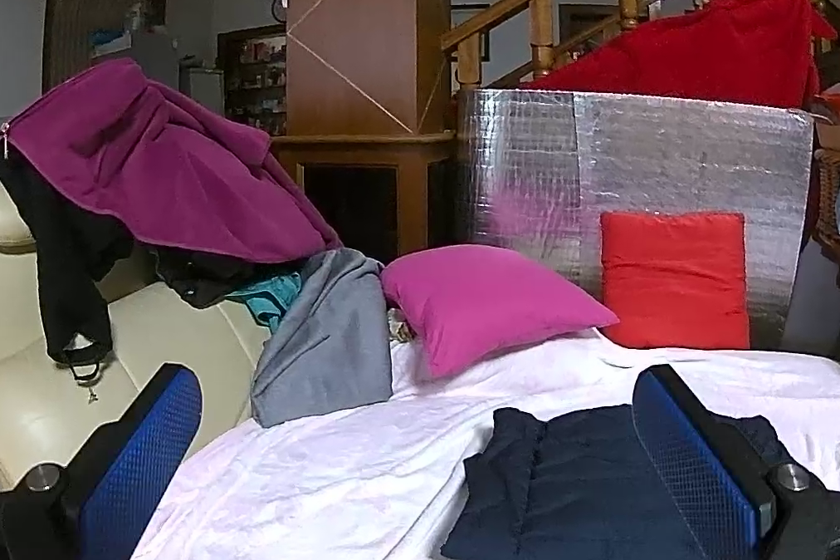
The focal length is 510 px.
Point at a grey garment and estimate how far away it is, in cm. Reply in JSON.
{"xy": [328, 354], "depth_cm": 91.0}
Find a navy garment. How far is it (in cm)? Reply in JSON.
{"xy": [568, 503], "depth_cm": 50.9}
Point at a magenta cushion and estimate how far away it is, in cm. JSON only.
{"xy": [476, 302], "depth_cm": 91.4}
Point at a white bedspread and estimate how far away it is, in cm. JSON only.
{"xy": [290, 542], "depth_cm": 52.8}
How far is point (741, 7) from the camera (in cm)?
108.8
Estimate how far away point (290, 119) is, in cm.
133.4
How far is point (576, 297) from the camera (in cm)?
97.1
